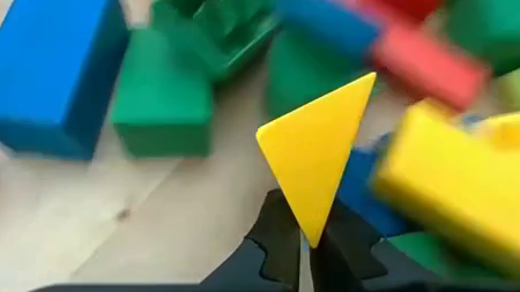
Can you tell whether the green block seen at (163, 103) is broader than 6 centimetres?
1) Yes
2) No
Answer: 2
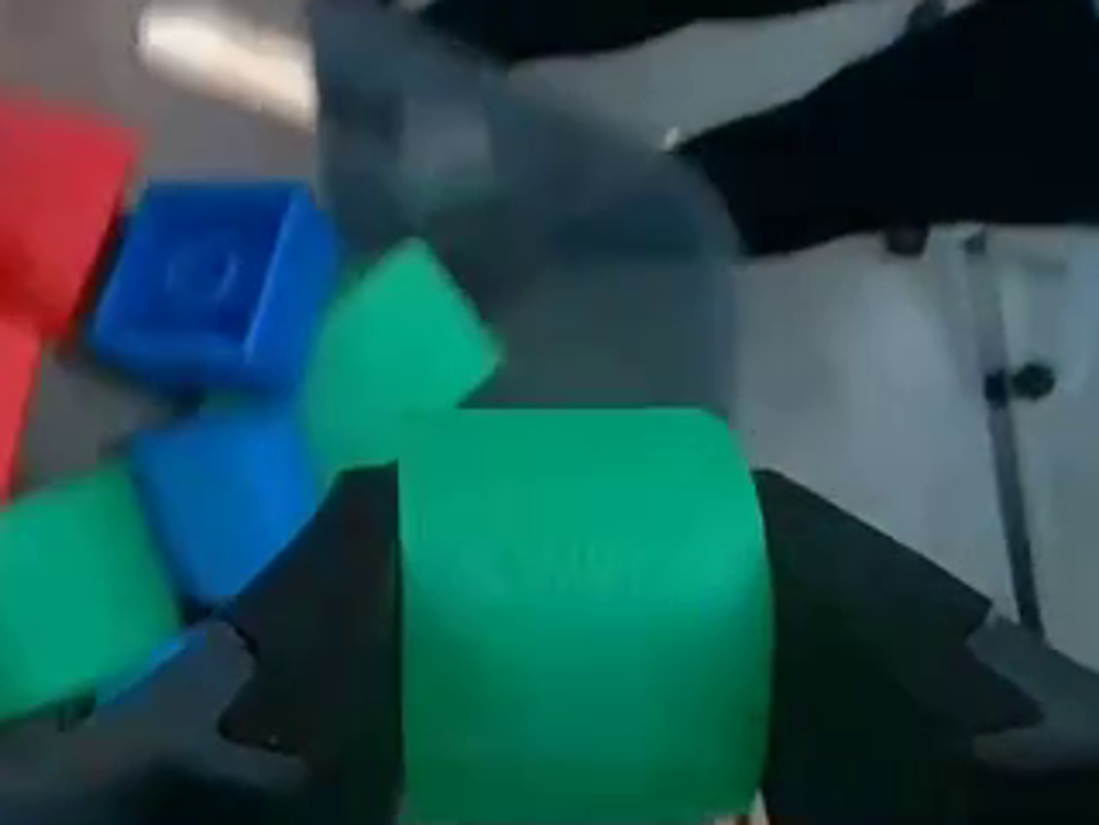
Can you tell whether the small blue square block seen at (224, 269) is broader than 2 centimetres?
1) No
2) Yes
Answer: 2
